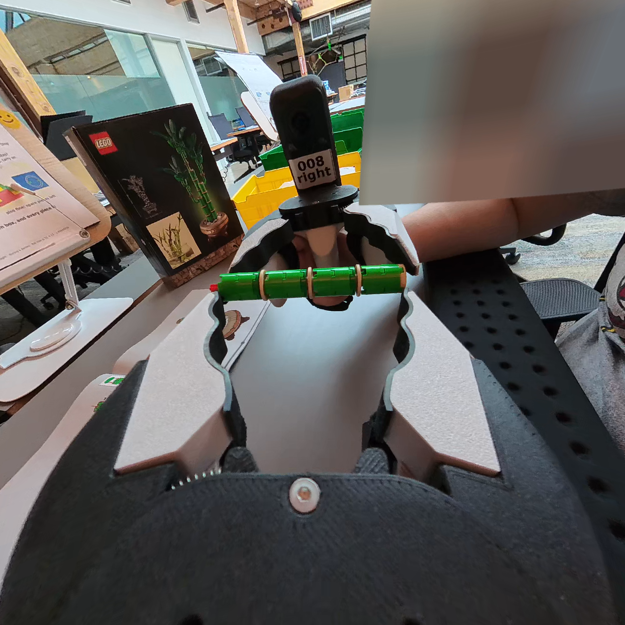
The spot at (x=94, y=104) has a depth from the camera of 153 inches.
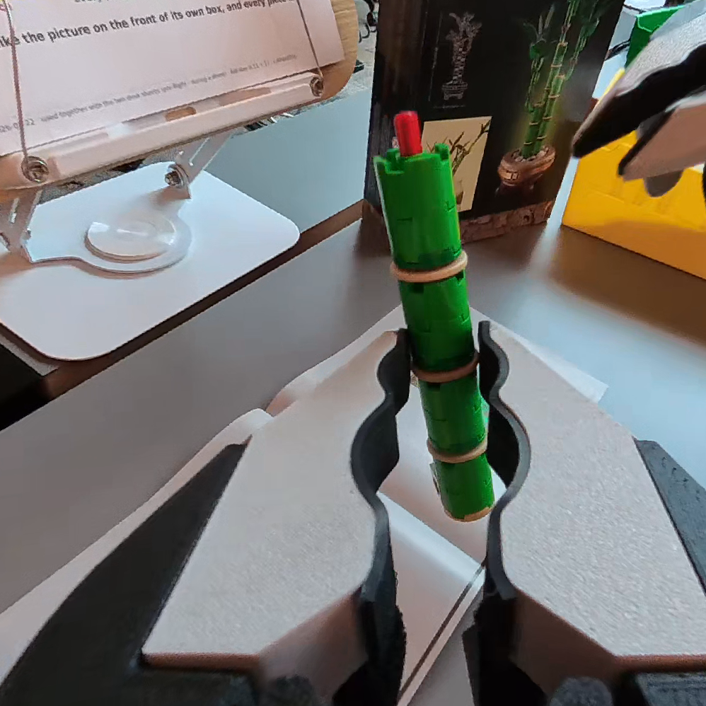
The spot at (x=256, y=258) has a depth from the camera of 19 inches.
